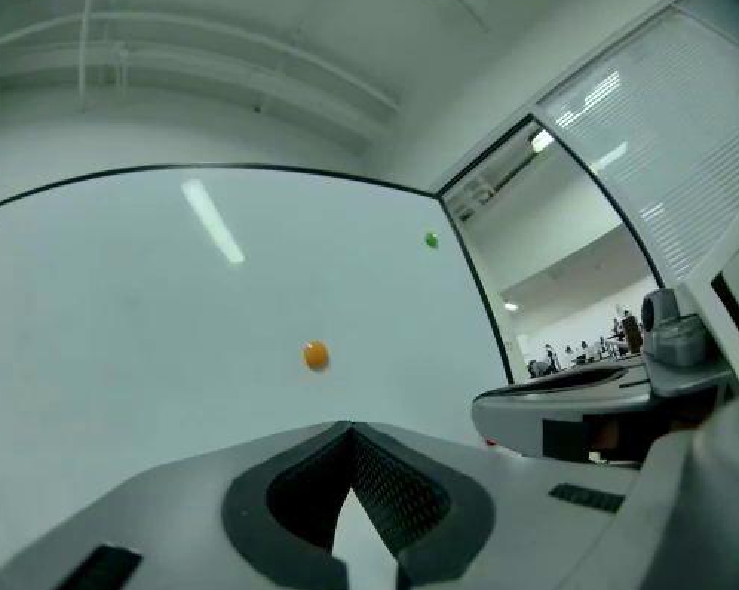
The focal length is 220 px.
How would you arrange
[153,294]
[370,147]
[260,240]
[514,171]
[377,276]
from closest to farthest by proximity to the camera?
1. [153,294]
2. [260,240]
3. [377,276]
4. [370,147]
5. [514,171]

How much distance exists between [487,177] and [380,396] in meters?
3.380

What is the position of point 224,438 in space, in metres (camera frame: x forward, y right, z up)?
(0.181, -0.152, -0.152)

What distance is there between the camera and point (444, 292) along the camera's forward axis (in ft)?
1.334

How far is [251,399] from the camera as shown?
0.696ft

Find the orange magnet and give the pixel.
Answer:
(318,356)

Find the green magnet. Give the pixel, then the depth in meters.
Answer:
(431, 240), 0.454 meters

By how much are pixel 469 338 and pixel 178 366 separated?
0.435 m

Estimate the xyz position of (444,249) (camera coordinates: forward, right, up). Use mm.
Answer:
(468, 160, 97)

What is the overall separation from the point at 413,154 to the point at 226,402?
1998 millimetres

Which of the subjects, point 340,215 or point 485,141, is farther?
point 485,141

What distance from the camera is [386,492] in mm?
68

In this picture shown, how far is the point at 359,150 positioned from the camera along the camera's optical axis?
219.8 centimetres

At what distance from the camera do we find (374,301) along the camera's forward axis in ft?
1.108

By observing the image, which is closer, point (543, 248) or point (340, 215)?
point (340, 215)

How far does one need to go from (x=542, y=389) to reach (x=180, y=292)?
14.68 inches

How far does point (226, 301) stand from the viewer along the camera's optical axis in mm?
250

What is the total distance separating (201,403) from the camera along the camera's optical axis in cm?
18.7

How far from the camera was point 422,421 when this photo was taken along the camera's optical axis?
0.906 ft

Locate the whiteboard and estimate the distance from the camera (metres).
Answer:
[140,353], 0.178 metres
